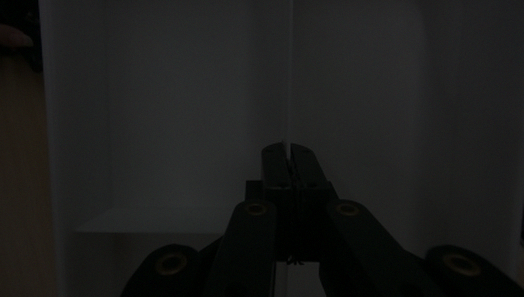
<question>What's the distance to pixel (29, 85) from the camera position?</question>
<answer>373 millimetres</answer>
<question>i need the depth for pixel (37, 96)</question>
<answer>369 millimetres</answer>
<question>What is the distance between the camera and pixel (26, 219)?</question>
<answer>301 millimetres</answer>
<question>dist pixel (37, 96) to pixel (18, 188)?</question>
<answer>133 millimetres</answer>
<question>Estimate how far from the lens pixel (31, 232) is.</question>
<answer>297 millimetres</answer>
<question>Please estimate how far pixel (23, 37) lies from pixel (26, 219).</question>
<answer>210 millimetres</answer>
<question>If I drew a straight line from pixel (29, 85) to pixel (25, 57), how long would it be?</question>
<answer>67 millimetres</answer>
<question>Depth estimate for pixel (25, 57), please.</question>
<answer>324 millimetres</answer>
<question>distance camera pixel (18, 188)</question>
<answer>313 millimetres</answer>
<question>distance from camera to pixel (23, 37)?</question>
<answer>312 millimetres</answer>
